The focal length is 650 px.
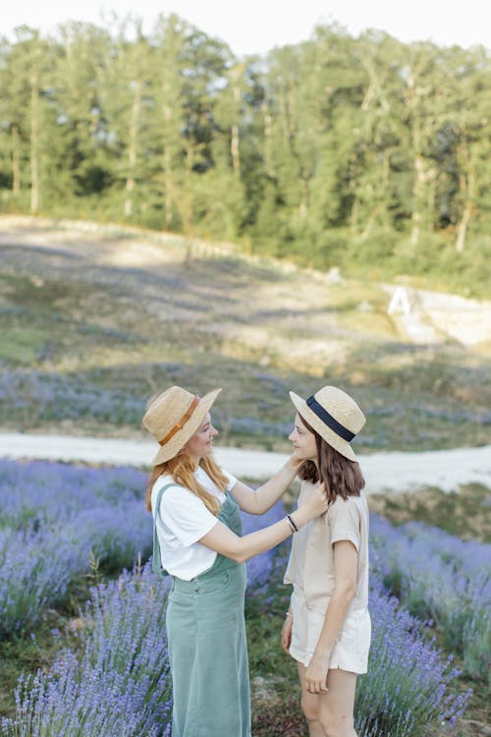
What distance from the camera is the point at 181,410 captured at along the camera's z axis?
265 cm

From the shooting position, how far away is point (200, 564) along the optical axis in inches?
100

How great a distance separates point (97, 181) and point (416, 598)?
5886cm

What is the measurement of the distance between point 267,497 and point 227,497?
0.30 m

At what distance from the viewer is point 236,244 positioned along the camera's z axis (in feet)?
172

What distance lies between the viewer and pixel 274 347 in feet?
89.8

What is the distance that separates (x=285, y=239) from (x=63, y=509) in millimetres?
49597

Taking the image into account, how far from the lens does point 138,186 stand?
56.2 m

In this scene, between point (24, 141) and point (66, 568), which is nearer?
point (66, 568)

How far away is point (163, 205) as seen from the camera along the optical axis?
2237 inches

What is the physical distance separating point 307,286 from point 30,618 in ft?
123

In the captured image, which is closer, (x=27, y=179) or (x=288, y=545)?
(x=288, y=545)

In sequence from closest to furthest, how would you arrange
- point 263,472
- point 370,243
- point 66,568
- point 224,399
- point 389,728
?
point 389,728 < point 66,568 < point 263,472 < point 224,399 < point 370,243

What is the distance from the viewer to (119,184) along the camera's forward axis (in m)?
58.7

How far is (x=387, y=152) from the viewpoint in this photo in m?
55.7

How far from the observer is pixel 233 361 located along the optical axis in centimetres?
2470

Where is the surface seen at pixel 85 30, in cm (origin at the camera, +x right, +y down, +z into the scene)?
(-1595, -3371, 6531)

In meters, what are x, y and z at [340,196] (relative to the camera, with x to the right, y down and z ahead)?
(8.43, -15.34, 58.16)

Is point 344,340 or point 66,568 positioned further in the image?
point 344,340

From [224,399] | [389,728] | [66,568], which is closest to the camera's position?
[389,728]

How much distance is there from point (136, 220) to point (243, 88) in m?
16.5

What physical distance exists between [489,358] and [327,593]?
92.8ft

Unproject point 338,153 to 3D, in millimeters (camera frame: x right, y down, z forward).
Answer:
(7960, -18405, 56062)
